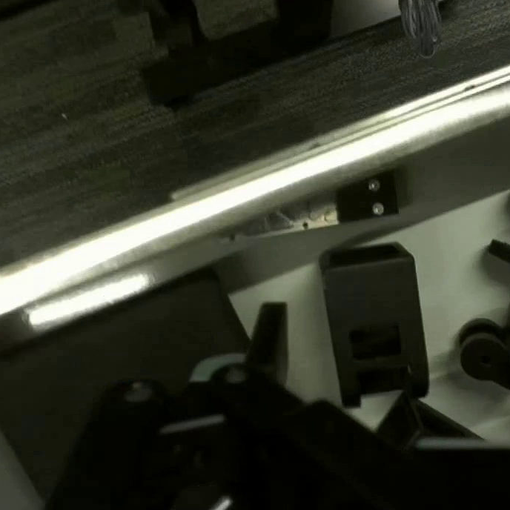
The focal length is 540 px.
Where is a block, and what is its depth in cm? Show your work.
Position in the image: (376, 296)
Edges: (329, 329), (422, 316)
Size in pixels = √((422 - 329)² + (329 - 316)²) = 94 px
Physical size ≈ 4.5 cm
Depth = focal length · physical size / size in pixels = 540 · 4.5 / 94 = 25.9 cm
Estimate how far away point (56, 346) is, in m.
0.271
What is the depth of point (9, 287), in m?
0.217
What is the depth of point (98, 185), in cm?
110.4
